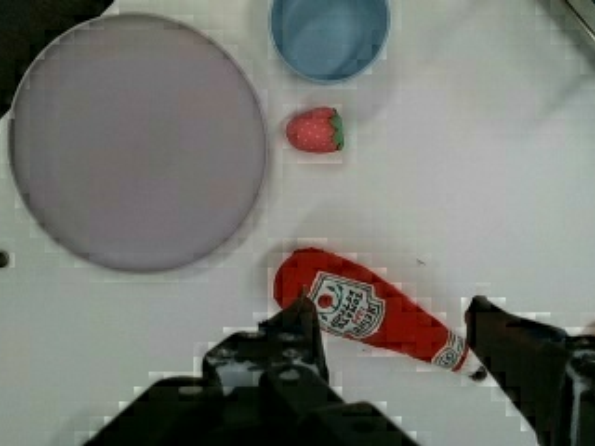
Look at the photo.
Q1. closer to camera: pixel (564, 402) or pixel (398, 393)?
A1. Pixel (564, 402).

